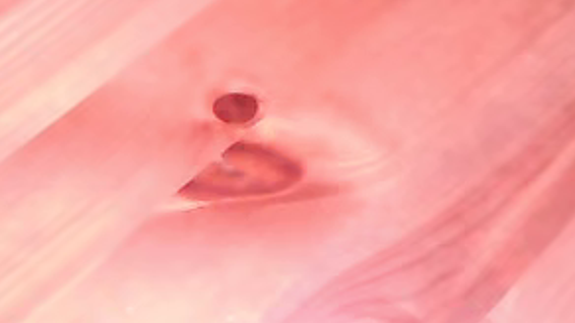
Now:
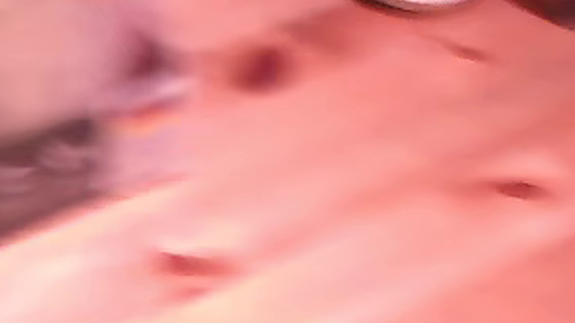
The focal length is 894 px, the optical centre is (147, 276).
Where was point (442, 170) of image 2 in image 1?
out of view
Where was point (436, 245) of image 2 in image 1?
out of view
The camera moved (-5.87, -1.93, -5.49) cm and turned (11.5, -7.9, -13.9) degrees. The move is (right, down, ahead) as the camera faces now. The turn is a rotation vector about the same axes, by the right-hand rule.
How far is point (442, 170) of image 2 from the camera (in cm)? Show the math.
In image 1: out of view, so can't triangulate
Estimated depth ≈ 41.5 cm
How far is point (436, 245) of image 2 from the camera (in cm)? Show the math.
In image 1: out of view, so can't triangulate
Estimated depth ≈ 38.4 cm
